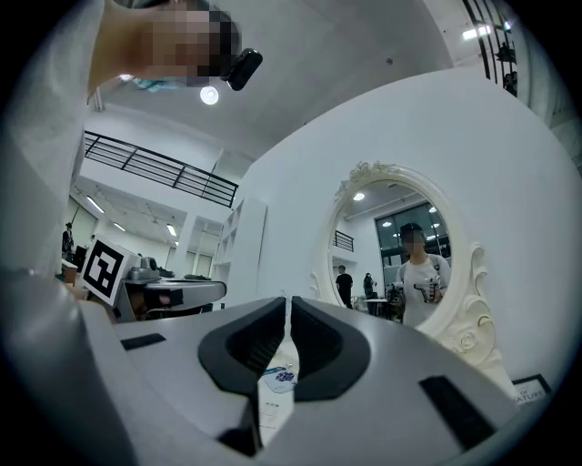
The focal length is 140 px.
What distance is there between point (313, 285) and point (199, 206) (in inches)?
122.04

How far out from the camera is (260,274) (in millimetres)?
1083

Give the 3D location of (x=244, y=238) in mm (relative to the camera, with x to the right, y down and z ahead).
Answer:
(-414, 80, 1158)

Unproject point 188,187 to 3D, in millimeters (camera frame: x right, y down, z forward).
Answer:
(-2389, -969, 2683)

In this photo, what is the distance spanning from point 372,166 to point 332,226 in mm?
316

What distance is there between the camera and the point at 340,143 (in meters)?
0.767

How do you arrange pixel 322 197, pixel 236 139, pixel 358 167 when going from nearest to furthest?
pixel 358 167, pixel 322 197, pixel 236 139

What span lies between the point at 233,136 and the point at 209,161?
1.117m

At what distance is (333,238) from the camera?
0.628 meters

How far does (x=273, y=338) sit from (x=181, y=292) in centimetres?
11.2

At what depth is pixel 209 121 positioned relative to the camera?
294.9cm

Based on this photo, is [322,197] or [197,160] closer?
[322,197]

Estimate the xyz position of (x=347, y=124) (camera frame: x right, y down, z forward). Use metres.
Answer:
(0.382, -0.714, 0.768)

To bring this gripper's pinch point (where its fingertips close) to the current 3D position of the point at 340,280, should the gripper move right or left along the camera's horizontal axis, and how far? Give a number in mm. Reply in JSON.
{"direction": "right", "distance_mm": 215}

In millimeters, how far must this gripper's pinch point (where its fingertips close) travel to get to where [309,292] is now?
571

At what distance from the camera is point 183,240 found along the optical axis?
232.8 cm

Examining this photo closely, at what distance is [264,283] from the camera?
99.2 cm

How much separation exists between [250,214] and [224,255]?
59.6cm

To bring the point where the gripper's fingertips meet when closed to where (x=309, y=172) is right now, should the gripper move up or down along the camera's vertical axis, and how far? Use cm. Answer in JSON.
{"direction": "up", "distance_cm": 46.2}

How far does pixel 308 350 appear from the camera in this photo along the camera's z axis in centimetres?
7.5

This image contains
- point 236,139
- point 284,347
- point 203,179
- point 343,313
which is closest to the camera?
point 343,313

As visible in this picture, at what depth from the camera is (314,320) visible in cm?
7.4

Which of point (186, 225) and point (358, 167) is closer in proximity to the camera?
point (358, 167)

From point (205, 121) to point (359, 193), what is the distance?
460.1cm

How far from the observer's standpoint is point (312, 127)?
1189 millimetres

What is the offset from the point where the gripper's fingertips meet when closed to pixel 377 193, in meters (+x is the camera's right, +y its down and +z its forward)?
(0.364, -0.200, 0.402)
